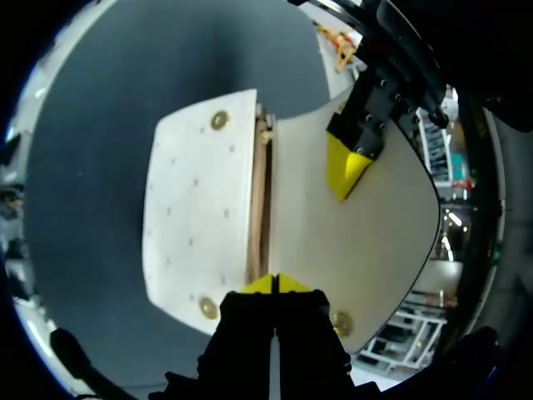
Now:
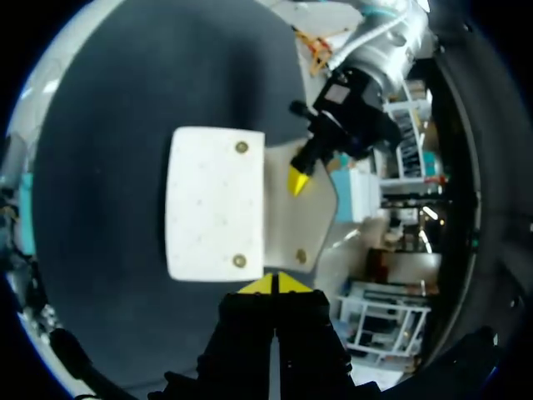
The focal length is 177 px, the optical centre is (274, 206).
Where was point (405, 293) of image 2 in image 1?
[423, 303]
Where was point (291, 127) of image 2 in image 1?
hidden
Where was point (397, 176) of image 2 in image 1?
hidden
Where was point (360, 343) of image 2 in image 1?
[372, 351]
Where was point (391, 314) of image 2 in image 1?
[407, 323]
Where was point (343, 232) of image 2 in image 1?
hidden
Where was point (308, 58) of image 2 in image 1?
[332, 54]
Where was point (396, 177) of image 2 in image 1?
hidden
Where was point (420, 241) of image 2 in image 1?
[442, 248]
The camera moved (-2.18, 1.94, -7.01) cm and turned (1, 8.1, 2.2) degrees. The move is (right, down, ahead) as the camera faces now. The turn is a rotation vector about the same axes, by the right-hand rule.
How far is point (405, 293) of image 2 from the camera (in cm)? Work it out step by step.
Match in image 1: (423, 303)
Lens distortion: too large to triangulate
Estimated depth: about 198.7 cm
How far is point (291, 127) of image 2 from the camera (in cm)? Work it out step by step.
Match in image 1: hidden, so can't triangulate
Estimated depth: about 47.6 cm
